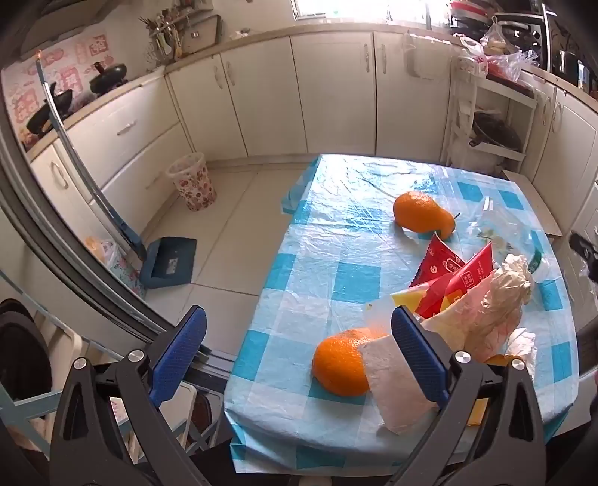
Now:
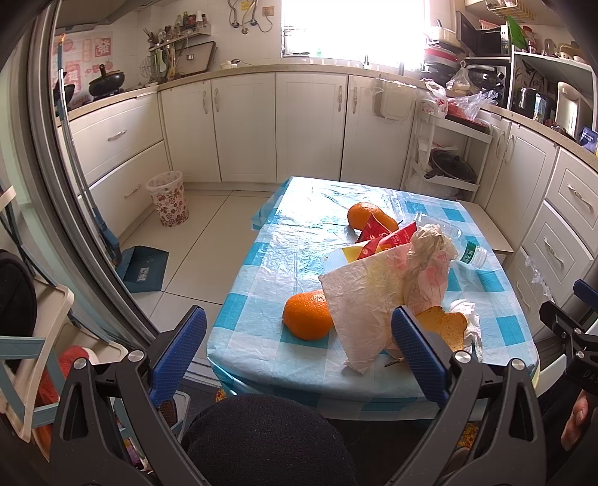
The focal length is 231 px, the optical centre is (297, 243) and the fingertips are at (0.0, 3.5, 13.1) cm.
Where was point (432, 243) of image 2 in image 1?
[517, 297]
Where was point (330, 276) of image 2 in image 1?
[374, 347]
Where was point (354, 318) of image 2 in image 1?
[399, 392]
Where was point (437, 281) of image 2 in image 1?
[506, 330]
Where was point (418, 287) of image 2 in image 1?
[484, 338]
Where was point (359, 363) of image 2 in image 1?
[397, 428]
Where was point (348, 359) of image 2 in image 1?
[385, 424]
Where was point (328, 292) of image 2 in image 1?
[370, 365]
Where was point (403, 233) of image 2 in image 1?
[477, 268]
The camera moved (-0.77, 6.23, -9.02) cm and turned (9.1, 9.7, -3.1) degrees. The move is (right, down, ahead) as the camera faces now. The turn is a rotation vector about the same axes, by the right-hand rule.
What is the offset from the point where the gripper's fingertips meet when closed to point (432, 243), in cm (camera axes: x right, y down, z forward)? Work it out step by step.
Same point in image 1: (517, 297)
Lens distortion: too large to triangulate
Depth ≈ 21.2 cm
Right of the camera ≈ 14.2 cm
Down from the camera ≈ 0.1 cm
From the fingertips = (right, down, depth) − fingertips = (14.2, 0.1, 21.2) − (0.0, 3.5, 13.1) = (14.2, -3.4, 8.1) cm
If I closed now, would that point be between the fingertips? no
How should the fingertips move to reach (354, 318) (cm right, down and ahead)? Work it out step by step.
Same point in image 1: (399, 392)
Lens distortion: too large to triangulate
Depth ≈ 21.7 cm
Right of the camera ≈ 5.6 cm
Down from the camera ≈ 7.6 cm
From the fingertips = (right, down, depth) − fingertips = (5.6, 7.6, 21.7) − (0.0, 3.5, 13.1) = (5.6, 4.1, 8.6) cm
If I closed now, would that point be between the fingertips? no
